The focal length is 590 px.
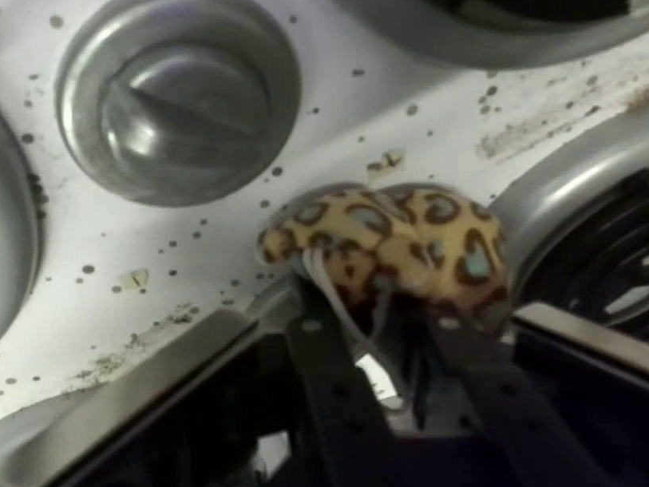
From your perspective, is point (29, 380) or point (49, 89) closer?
point (49, 89)

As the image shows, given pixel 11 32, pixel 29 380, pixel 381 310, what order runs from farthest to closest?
pixel 29 380 > pixel 381 310 > pixel 11 32

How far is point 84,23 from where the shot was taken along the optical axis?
0.387 feet

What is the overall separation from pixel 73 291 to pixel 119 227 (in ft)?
0.087

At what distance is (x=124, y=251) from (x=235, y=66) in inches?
2.50

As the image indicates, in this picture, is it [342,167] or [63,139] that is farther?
[342,167]

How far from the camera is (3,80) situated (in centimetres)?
11.9

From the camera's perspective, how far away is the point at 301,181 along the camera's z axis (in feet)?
0.533

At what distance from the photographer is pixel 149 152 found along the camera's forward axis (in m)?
0.134

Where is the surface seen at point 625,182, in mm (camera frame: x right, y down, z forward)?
(85, -18, 179)

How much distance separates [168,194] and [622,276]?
14.7cm

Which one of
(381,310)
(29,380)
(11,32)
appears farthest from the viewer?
(29,380)

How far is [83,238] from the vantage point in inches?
6.01

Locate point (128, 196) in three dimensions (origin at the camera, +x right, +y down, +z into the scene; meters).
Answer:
(-0.049, -0.012, 0.142)

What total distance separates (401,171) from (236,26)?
66 mm

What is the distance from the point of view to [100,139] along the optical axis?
0.425ft

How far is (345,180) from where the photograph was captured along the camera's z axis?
0.167 m

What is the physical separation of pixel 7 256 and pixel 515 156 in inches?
5.63

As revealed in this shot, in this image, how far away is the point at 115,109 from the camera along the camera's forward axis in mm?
126

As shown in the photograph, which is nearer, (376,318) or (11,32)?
(11,32)

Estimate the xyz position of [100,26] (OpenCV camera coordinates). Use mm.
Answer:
(-47, -45, 117)

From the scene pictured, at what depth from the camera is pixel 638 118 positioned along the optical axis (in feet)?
0.569
